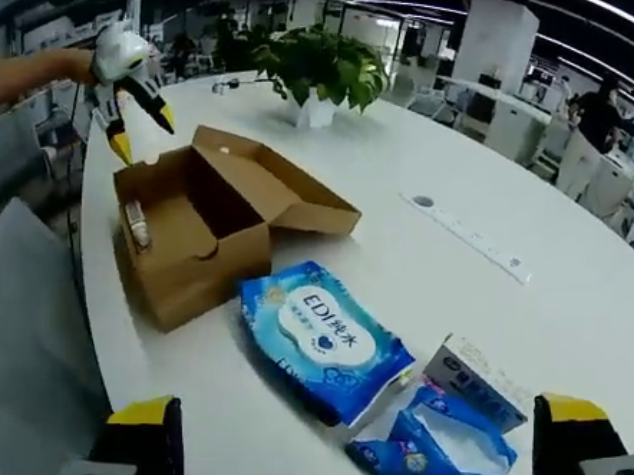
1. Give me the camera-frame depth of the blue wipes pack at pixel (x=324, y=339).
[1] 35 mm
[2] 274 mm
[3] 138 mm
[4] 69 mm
2
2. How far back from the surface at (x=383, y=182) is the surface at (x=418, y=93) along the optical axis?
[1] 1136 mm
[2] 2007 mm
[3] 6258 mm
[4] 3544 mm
2
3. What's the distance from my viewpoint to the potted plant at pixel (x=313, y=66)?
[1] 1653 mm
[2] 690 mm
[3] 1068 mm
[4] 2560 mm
2
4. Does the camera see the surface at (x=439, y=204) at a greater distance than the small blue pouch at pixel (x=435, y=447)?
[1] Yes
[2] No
1
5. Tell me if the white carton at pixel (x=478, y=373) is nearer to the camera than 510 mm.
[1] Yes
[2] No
1
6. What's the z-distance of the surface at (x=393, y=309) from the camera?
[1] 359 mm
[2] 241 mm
1
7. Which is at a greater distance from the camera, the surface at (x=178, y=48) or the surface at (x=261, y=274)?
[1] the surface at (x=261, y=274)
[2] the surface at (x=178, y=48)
2
